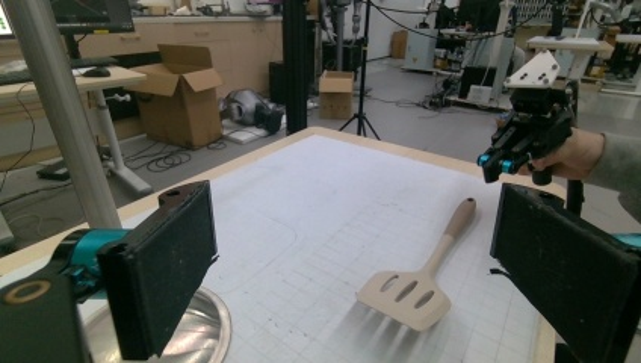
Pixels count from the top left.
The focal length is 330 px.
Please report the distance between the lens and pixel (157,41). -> 238.2 cm
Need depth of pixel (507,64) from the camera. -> 320.4 cm
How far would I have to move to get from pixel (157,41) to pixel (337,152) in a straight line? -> 228.3 cm
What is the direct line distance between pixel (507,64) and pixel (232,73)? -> 265.5 cm
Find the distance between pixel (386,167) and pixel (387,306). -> 37.3 cm
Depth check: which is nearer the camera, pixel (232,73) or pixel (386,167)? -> Pixel (386,167)
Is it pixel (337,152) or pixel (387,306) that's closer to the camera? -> Pixel (387,306)
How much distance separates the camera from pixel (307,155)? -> 69.2 cm
